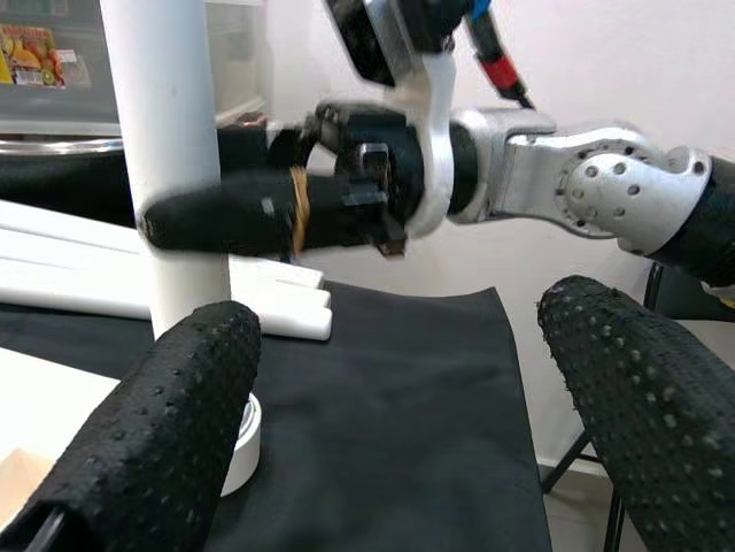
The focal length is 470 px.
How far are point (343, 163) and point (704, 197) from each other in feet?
0.555

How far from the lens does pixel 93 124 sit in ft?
1.667

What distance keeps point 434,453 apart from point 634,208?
18.1 cm

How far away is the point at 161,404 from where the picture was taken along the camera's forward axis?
2.53 inches

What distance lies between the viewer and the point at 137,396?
65 mm

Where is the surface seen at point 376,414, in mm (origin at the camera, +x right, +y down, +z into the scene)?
(3, 94, 317)

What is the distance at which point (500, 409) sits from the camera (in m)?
0.332

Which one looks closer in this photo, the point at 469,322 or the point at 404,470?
the point at 404,470

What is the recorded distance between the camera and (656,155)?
0.223 metres

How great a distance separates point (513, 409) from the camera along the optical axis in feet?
1.093

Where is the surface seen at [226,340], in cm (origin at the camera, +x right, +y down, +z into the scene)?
(-2.5, 1.2, 8.2)

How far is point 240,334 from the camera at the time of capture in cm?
8.9

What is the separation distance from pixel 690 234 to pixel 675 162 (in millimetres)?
35

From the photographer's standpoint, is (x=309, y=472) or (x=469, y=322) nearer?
(x=309, y=472)

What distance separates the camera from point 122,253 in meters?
0.411

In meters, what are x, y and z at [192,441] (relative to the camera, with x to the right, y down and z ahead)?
(-0.026, 0.024, 0.066)

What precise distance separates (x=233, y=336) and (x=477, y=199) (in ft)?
0.568

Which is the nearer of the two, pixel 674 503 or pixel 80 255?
pixel 674 503

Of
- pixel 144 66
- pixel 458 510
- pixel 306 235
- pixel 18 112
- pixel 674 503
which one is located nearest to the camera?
pixel 674 503

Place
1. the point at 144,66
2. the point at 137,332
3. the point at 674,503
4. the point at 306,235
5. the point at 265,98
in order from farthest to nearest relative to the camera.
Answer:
the point at 265,98
the point at 137,332
the point at 306,235
the point at 144,66
the point at 674,503

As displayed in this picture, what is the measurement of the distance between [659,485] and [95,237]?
474 millimetres

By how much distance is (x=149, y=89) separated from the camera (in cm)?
13.6

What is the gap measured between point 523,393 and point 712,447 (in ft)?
1.004
